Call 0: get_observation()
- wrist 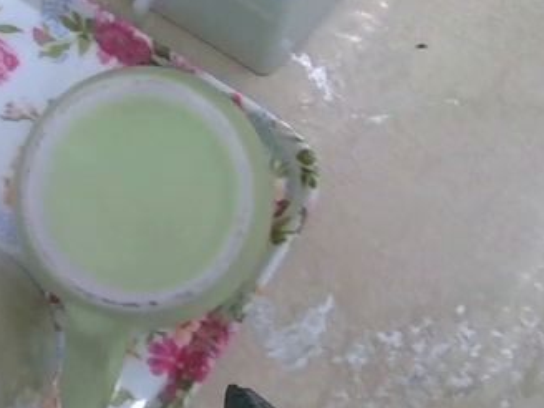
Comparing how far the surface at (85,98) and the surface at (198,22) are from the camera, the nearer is the surface at (85,98).
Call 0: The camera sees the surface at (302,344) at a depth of 11.1 inches.
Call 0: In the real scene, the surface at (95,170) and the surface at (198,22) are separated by 4.3 inches, point to point.
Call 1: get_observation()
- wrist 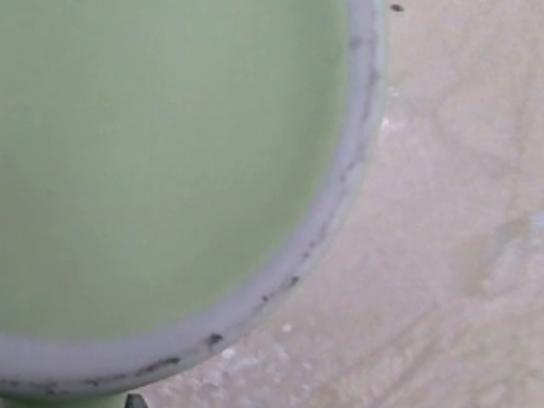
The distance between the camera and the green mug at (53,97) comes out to 3.0 inches.
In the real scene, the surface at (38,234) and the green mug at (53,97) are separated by 0.6 inches, point to point.
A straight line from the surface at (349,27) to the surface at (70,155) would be 1.4 inches long.
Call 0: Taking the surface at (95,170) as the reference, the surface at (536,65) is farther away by 4.9 inches.
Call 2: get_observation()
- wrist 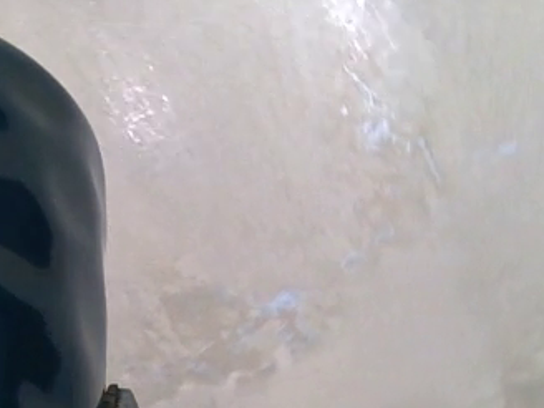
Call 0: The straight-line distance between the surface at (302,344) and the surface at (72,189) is 5.5 inches.
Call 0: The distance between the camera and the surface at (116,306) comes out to 6.8 inches.
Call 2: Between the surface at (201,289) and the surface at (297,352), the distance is 2.8 inches.
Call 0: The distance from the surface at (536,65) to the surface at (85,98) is 7.4 inches.
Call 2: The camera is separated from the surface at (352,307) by 15.8 inches.
